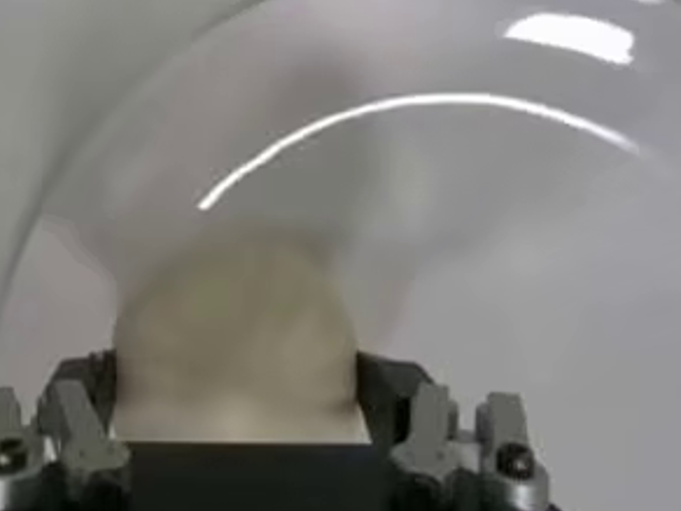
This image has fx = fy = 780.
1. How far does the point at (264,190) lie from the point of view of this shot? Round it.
28 cm.
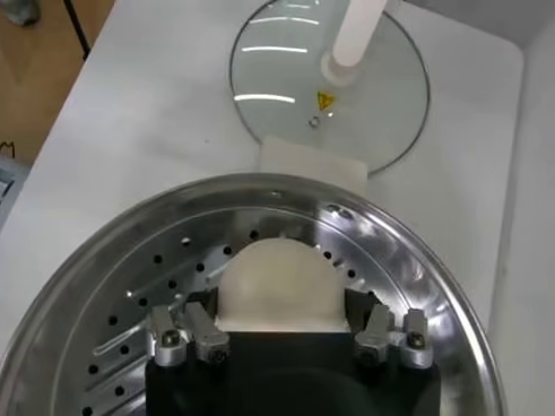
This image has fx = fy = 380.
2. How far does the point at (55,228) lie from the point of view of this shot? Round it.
43 cm.
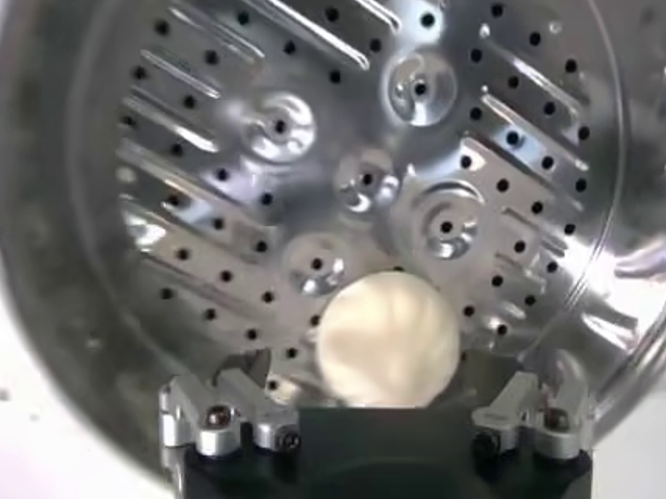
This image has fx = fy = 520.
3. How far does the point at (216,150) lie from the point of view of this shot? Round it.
25 cm.
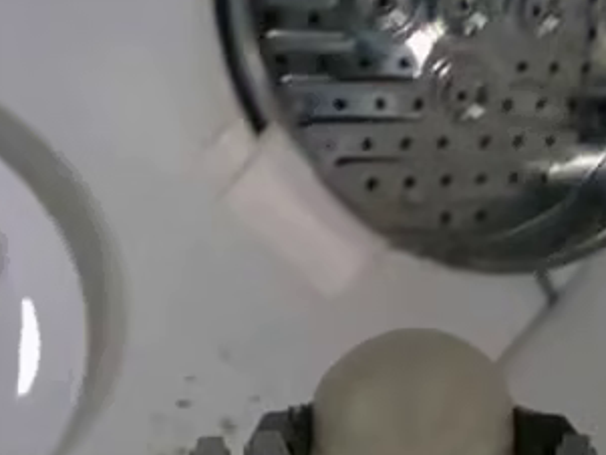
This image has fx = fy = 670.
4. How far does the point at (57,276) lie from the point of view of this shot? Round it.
48 cm.
